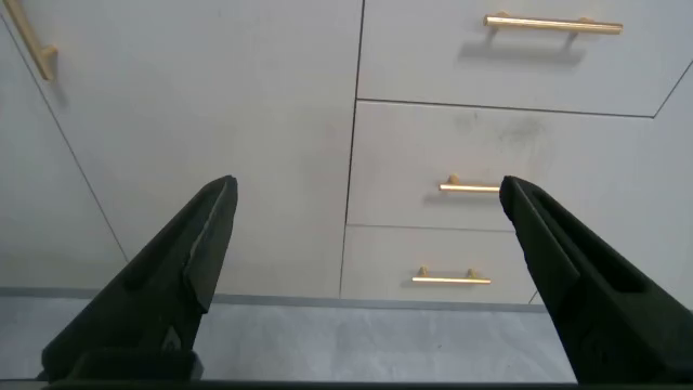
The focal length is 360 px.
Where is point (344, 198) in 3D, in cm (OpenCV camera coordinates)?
(-0.2, 1.0, 59.4)

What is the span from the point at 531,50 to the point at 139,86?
0.49 metres

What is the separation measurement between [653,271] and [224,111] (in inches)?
37.02

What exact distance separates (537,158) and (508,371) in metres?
0.47

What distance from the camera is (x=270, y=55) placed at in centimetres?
42.4

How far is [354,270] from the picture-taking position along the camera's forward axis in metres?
0.74

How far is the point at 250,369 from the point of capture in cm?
68.9

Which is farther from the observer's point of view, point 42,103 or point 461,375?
point 461,375

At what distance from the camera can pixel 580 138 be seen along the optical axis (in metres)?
0.51

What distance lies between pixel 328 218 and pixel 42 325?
0.65 m

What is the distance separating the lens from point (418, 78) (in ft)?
1.46

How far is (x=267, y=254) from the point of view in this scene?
69.9 cm

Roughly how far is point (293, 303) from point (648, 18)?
0.75 metres

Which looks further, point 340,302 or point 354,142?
point 340,302

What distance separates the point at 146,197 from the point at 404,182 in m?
0.42

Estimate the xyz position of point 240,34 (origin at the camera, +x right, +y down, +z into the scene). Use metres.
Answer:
(-0.121, -0.182, 0.406)

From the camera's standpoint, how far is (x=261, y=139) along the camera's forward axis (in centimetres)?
51.1

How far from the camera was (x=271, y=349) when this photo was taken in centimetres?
71.9

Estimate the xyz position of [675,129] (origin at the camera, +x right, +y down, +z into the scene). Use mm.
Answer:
(478, -92, 514)

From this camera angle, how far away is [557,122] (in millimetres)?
495
